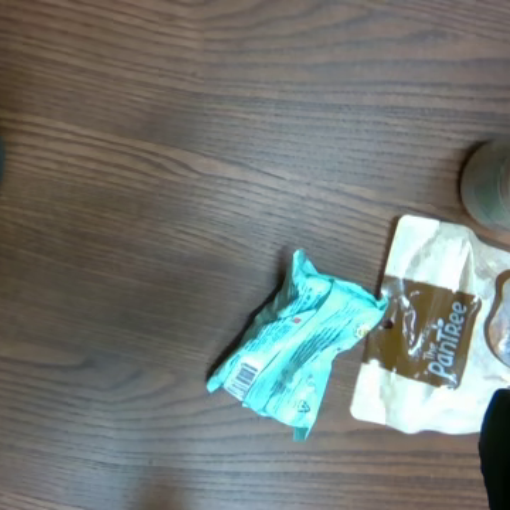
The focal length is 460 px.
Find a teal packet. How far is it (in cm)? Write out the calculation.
Location: (322, 313)
Edges: (255, 411), (338, 279)
Size in the image = sqrt((338 - 255)^2 + (411 - 279)^2) = 156 px
Physical size ≈ 11.1 cm
Distance from the camera = focal length * physical size / size in the image = 460 * 11.1 / 156 = 32.7 cm
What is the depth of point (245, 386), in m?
0.326
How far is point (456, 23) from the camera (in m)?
0.316
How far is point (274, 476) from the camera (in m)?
0.356
